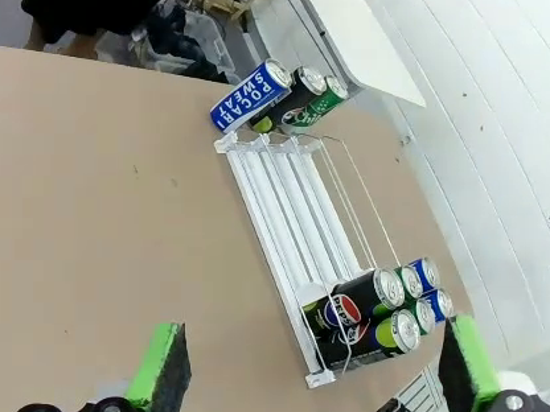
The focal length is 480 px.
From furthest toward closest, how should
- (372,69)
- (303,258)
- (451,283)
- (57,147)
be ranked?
(372,69) → (451,283) → (303,258) → (57,147)

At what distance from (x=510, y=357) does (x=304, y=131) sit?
60.72 inches

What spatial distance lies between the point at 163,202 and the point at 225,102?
0.679 feet

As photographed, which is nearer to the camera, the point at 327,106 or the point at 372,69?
the point at 327,106

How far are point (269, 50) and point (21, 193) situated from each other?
7.403ft

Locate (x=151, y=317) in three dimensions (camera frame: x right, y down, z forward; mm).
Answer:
(-134, 123, 500)

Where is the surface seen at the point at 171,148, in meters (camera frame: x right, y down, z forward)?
(-0.141, -0.079, 0.637)

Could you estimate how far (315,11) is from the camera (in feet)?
4.394

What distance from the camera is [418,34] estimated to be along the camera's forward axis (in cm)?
209.2

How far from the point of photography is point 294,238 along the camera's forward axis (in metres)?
0.731

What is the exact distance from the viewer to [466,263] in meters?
1.969

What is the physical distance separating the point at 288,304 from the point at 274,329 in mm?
46

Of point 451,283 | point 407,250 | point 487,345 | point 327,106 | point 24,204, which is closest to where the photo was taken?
point 24,204

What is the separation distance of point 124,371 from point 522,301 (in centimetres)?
180.1

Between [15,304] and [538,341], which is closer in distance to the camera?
[15,304]

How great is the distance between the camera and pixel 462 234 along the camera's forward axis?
6.482ft

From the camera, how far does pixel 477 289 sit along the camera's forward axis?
1.925 m

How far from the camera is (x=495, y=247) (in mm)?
1879

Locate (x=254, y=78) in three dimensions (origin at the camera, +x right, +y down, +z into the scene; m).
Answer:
(-0.029, -0.183, 0.668)

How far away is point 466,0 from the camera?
6.323ft

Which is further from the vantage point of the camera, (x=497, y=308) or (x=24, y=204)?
(x=497, y=308)

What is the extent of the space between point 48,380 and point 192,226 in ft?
0.903

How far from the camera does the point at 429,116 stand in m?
2.074
